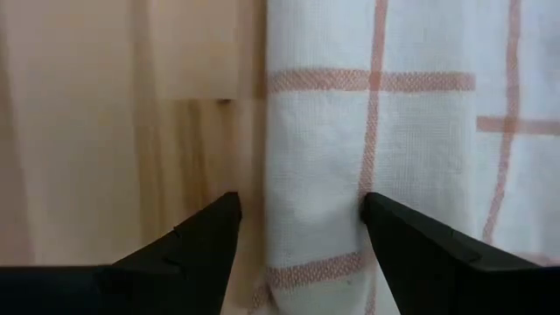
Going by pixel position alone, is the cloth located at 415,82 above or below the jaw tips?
above
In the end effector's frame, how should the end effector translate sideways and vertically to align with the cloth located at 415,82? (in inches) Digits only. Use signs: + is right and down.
1.7, -1.8
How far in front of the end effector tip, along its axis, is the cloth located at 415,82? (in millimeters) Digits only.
19
